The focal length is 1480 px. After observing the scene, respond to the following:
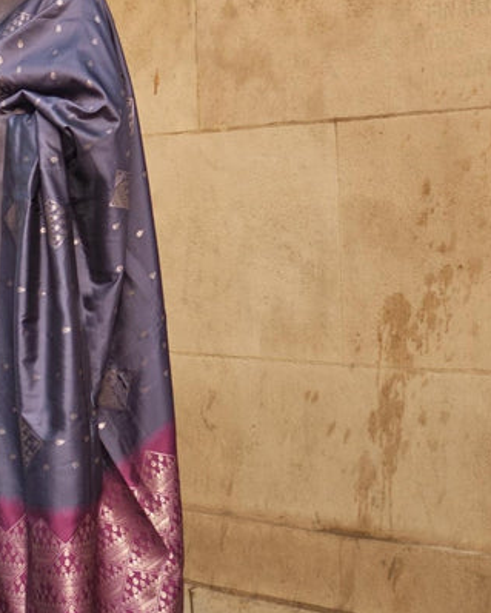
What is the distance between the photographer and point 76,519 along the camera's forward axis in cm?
272

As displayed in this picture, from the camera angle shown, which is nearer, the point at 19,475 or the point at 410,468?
the point at 19,475

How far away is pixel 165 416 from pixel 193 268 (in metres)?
1.18

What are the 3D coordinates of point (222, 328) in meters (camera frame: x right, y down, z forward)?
(-0.06, 0.06, 3.93)

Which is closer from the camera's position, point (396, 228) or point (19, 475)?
point (19, 475)

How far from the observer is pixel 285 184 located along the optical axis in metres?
3.75

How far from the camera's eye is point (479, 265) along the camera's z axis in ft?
11.0

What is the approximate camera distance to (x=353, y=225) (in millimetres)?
3589

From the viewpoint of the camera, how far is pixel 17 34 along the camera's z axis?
288cm

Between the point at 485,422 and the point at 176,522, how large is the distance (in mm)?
836

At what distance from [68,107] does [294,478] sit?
131cm

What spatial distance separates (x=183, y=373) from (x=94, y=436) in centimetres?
125

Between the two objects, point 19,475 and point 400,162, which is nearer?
point 19,475

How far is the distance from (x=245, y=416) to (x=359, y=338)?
444mm

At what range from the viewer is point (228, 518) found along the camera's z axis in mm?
3874

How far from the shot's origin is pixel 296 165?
3.72 meters

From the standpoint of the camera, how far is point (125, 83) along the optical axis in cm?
291

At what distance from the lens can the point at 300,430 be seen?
371 centimetres

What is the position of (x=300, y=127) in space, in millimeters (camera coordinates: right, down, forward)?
(139, -450, 3707)

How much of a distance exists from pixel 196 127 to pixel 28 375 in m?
1.41

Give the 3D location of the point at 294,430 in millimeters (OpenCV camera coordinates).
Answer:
(123, 310, 3726)
